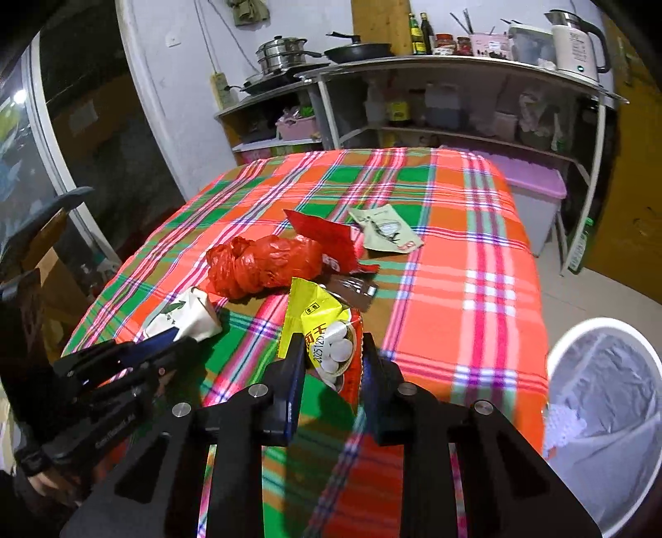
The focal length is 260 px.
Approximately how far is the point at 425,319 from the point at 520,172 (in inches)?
35.04

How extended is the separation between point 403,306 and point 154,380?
18.2cm

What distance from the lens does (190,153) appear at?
1.152m

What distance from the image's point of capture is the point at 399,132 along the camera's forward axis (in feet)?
3.504

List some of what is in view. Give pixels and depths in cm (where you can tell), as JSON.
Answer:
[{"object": "yellow snack packet", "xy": [316, 318], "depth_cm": 11.6}, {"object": "pale green sachet", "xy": [387, 230], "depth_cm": 24.8}, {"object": "flat red packet", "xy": [331, 240], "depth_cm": 18.0}, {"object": "white lined bin", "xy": [608, 397]}, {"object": "brown wrapper", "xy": [355, 287], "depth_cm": 19.8}]

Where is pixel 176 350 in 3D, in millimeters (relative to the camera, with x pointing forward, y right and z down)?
(155, -110, 52)

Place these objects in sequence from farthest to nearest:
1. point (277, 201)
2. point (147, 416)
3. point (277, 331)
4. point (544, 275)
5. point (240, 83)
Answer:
point (240, 83) → point (544, 275) → point (277, 201) → point (277, 331) → point (147, 416)

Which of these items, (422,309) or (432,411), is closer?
(432,411)

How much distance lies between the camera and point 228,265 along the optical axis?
0.204m

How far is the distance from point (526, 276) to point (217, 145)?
1.549 meters

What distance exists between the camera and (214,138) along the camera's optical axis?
47.07 inches

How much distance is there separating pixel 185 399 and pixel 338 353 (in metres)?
0.144

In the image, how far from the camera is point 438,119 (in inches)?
34.49

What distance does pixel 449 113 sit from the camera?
0.823 m

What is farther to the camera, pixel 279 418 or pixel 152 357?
pixel 152 357

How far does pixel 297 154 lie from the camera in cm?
48.3

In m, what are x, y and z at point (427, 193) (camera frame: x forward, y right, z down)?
(0.287, 0.122, -0.106)

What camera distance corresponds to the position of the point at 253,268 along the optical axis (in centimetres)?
20.0
